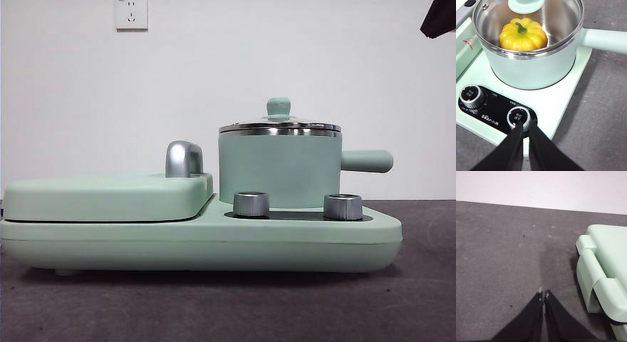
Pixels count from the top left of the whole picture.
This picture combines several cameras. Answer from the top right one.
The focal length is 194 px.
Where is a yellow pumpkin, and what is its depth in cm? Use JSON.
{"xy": [523, 35], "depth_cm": 30.8}
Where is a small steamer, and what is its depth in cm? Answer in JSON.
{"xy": [530, 66], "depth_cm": 25.8}
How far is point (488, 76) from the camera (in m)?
0.335
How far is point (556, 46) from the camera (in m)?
0.239
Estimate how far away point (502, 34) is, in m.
0.316
